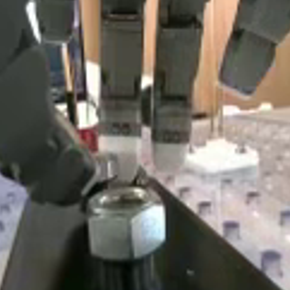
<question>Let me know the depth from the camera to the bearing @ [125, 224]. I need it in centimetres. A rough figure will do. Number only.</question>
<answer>7</answer>
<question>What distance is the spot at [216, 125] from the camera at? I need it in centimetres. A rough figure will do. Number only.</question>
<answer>38</answer>
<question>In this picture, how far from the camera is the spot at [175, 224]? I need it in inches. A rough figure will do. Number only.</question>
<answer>5</answer>
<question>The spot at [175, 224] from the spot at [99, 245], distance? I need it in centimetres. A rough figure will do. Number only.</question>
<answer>5</answer>
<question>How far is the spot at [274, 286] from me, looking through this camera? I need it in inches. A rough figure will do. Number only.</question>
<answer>3</answer>
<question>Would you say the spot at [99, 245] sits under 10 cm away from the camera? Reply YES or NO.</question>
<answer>YES</answer>
